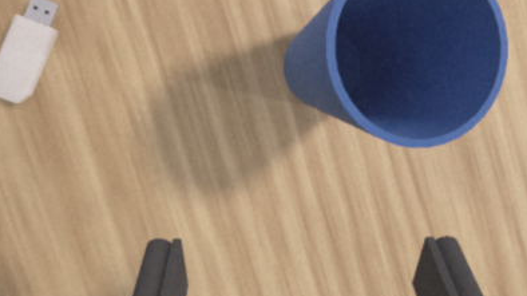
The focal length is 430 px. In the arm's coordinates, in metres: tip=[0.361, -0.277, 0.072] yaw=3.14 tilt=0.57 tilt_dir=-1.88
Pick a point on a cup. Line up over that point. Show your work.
Cup: at (404, 50)
Going straight down, the gripper lands at: (240, 175)
Gap right in the picture ≈ 0.072 m
Gap up in the picture ≈ 0.065 m
Picture right, in the arm's axes = (cos(yaw), sin(yaw)) = (cos(3.14), sin(3.14)) = (-1.000, 0.002)
Picture up, in the arm's axes = (-sin(yaw), cos(yaw)) = (-0.002, -1.000)
Move = gap right × picture right + gap up × picture up = 0.072 × (-1.000, 0.002) + 0.065 × (-0.002, -1.000) = (-0.072, -0.065) m
Target = tip + move = (0.361, -0.277) + (-0.072, -0.065) = (0.289, -0.342) m
Length of the move = √((-0.072)² + (-0.065)²) = 0.097 m
Lined up already (within 0.02 m)? 0.097 ≥ 0.02, so no
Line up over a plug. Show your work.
Plug: at (24, 51)
Going straight down, the gripper lands at: (240, 175)
Gap right in the picture ≈ -0.104 m
Gap up in the picture ≈ 0.065 m
Picture right, in the arm's axes = (cos(yaw), sin(yaw)) = (cos(3.14), sin(3.14)) = (-1.000, 0.002)
Picture up, in the arm's axes = (-sin(yaw), cos(yaw)) = (-0.002, -1.000)
Move = gap right × picture right + gap up × picture up = -0.104 × (-1.000, 0.002) + 0.065 × (-0.002, -1.000) = (0.104, -0.065) m
Target = tip + move = (0.361, -0.277) + (0.104, -0.065) = (0.465, -0.342) m
Length of the move = √(0.104² + (-0.065)²) = 0.123 m
Lined up already (within 0.02 m)? 0.123 ≥ 0.02, so no
